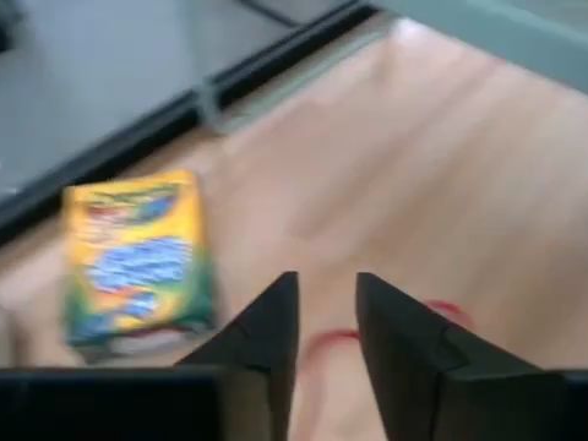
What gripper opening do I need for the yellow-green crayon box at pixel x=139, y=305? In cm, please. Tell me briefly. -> In reality, the yellow-green crayon box at pixel x=139, y=305 is 7.0 centimeters wide.
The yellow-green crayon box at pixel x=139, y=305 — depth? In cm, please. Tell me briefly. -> The yellow-green crayon box at pixel x=139, y=305 lies at roughly 19.2 centimeters from the camera.
